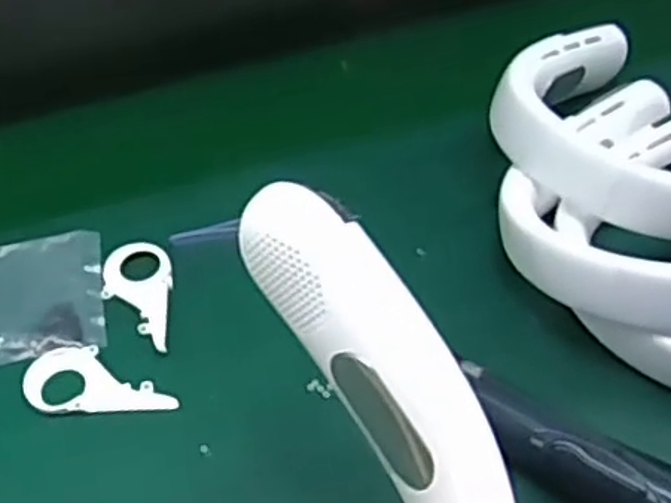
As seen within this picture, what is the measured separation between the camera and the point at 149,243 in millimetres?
598

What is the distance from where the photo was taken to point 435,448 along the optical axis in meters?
0.32

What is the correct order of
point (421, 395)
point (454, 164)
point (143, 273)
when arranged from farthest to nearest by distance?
point (454, 164), point (143, 273), point (421, 395)

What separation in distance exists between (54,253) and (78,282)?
3.5 cm

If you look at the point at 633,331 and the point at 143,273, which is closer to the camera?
the point at 633,331

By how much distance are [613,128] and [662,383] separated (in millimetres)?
189

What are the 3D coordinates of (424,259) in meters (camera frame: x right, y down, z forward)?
(0.061, 0.007, 0.600)

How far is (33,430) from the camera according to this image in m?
0.50

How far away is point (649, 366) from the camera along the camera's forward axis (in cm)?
51.7

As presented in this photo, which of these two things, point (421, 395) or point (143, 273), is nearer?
point (421, 395)

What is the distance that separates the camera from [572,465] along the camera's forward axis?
17.67 inches

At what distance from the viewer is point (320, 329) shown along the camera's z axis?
0.33 meters

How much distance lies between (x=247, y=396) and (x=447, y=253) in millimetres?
176

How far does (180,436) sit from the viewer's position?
0.50 meters

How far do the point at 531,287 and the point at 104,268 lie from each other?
285mm

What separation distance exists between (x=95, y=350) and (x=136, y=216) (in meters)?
0.12

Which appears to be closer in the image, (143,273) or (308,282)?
(308,282)

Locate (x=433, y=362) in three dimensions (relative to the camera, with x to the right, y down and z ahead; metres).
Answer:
(0.037, 0.042, 0.325)

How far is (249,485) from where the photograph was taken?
1.564 ft

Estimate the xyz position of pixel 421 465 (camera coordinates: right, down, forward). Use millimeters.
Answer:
(32, 81, 322)

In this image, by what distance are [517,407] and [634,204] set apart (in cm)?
15.0

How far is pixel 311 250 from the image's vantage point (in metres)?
0.32

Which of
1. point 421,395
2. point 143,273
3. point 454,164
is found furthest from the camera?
point 454,164
